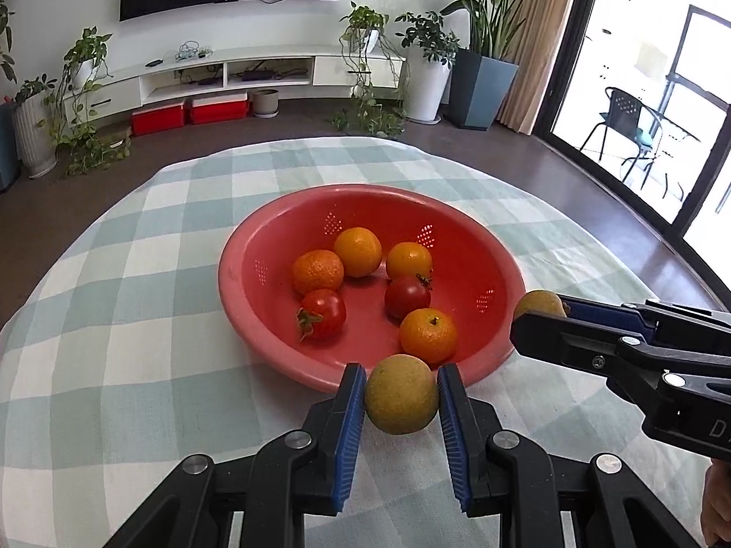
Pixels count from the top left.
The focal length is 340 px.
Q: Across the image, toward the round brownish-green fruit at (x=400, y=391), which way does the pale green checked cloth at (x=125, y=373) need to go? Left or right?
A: right
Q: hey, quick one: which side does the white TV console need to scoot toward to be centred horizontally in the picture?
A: right
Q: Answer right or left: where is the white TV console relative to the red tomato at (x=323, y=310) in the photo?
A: left
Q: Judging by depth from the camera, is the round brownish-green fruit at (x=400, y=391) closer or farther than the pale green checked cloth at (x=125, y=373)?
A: closer
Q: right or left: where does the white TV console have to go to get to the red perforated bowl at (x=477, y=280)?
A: right
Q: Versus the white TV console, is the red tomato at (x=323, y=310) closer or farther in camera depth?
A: closer
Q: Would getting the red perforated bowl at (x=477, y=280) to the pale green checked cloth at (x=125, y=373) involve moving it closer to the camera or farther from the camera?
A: closer
